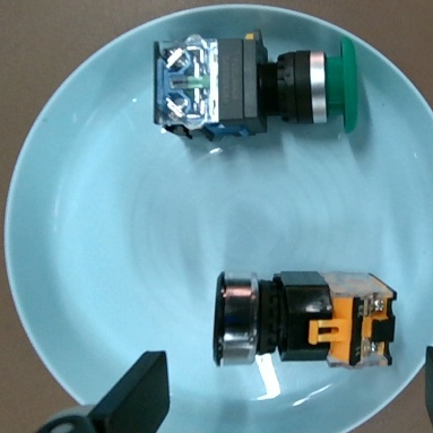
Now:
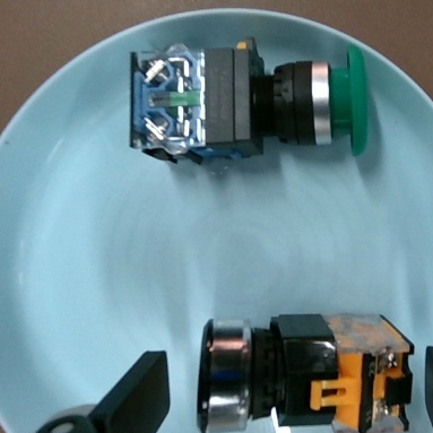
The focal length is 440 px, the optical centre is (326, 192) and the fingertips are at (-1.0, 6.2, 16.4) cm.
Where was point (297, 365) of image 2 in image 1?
[297, 307]
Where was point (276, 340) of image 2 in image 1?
[279, 289]
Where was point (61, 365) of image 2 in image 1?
[91, 317]
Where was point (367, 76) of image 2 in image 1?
[358, 64]
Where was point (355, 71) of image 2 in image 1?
[347, 60]
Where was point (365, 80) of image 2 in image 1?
[356, 68]
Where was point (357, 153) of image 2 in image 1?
[349, 131]
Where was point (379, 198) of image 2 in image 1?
[368, 171]
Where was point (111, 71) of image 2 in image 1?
[133, 60]
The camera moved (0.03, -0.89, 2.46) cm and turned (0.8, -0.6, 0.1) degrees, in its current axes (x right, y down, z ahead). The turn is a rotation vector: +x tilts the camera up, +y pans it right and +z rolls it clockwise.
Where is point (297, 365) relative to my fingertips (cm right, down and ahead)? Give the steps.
Same point in image 1: (297, 307)
Lens distortion: small
With the camera's turn undone = (297, 307) rotated by (-0.8, 0.6, -0.1) degrees = (302, 314)
Parallax in y = 314 - 365 = -51 px
Pixels from centre = 314 - 192 = 122 px
Depth = (focal length * move down - pixels from centre * move ahead) / parallax = (440 * (-0.89) - 122 * 2.46) / (-51) = (-391.6 - 300.12) / (-51) = -691.72 / (-51) = 13.6 cm
Right of the camera = (x - centre x) * depth / focal length = (297 - 326) * 13.6 / 440 = -0.9 cm
Down from the camera = (y - centre y) * depth / focal length = (365 - 192) * 13.6 / 440 = 5.3 cm
From the fingertips = (right, down, depth) - fingertips = (-0.9, 5.3, 13.6) - (-1.0, 6.2, 16.4) = (0.1, -0.9, -2.8) cm
If I closed now, would that point be between the fingertips? maybe
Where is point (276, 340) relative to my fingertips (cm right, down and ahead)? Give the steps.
Same point in image 1: (279, 289)
Lens distortion: small
With the camera's turn undone = (279, 289) rotated by (-0.8, 0.6, -0.1) degrees = (284, 295)
Parallax in y = 295 - 340 = -45 px
Pixels from centre = 295 - 192 = 103 px
Depth = (focal length * move down - pixels from centre * move ahead) / parallax = (440 * (-0.89) - 103 * 2.46) / (-45) = (-391.6 - 253.38) / (-45) = -644.98 / (-45) = 14.3 cm
Right of the camera = (x - centre x) * depth / focal length = (276 - 326) * 14.3 / 440 = -1.6 cm
Down from the camera = (y - centre y) * depth / focal length = (340 - 192) * 14.3 / 440 = 4.8 cm
From the fingertips = (right, down, depth) - fingertips = (-1.6, 4.8, 14.3) - (-1.0, 6.2, 16.4) = (-0.6, -1.4, -2.1) cm
If I closed now, would that point be between the fingertips? maybe
